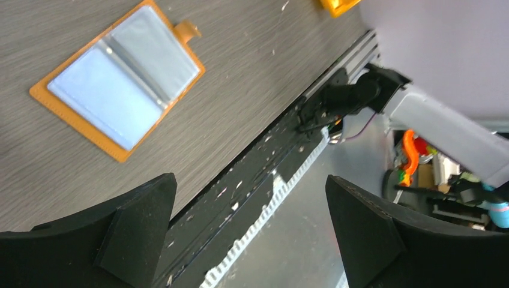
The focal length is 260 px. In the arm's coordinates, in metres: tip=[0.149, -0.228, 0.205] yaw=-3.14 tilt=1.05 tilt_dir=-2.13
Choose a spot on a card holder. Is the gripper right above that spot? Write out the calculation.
Card holder: at (113, 89)
Spot straight below the gripper: (133, 154)
Offset right in the picture ≈ -0.022 m
Offset up in the picture ≈ 0.070 m
Picture right, in the arm's axes = (cos(yaw), sin(yaw)) = (cos(-3.14), sin(-3.14)) = (-1.000, -0.002)
Picture up, in the arm's axes = (-sin(yaw), cos(yaw)) = (0.002, -1.000)
Move = offset right × picture right + offset up × picture up = -0.022 × (-1.000, -0.002) + 0.070 × (0.002, -1.000) = (0.022, -0.070) m
Target = tip + move = (0.149, -0.228) + (0.022, -0.070) = (0.171, -0.298) m
Length of the move = √(0.022² + (-0.070)²) = 0.073 m
Lined up (within 0.02 m)? 0.073 ≥ 0.02, so no
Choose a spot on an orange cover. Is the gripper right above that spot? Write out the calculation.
Orange cover: at (184, 31)
Spot straight below the gripper: (133, 154)
Offset right in the picture ≈ 0.058 m
Offset up in the picture ≈ 0.149 m
Picture right, in the arm's axes = (cos(yaw), sin(yaw)) = (cos(-3.14), sin(-3.14)) = (-1.000, -0.002)
Picture up, in the arm's axes = (-sin(yaw), cos(yaw)) = (0.002, -1.000)
Move = offset right × picture right + offset up × picture up = 0.058 × (-1.000, -0.002) + 0.149 × (0.002, -1.000) = (-0.058, -0.149) m
Target = tip + move = (0.149, -0.228) + (-0.058, -0.149) = (0.091, -0.377) m
Length of the move = √((-0.058)² + (-0.149)²) = 0.160 m
Lined up (within 0.02 m)? 0.160 ≥ 0.02, so no
